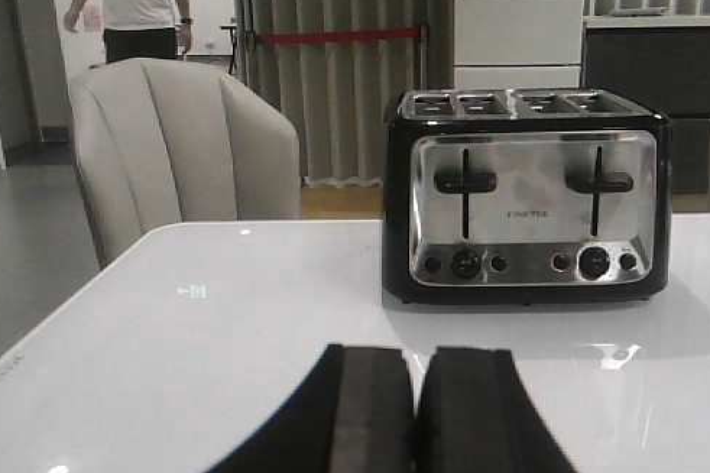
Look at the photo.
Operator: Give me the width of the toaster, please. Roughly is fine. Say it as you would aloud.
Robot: ten inches
